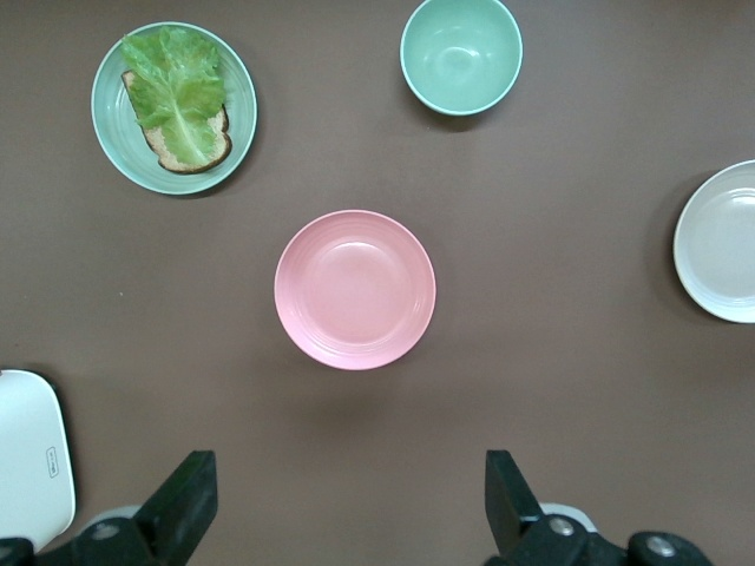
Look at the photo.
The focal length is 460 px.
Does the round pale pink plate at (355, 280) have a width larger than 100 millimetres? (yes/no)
Yes
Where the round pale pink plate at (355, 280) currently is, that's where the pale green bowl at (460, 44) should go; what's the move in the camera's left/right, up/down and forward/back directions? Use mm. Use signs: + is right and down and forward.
[-126, 277, 45]
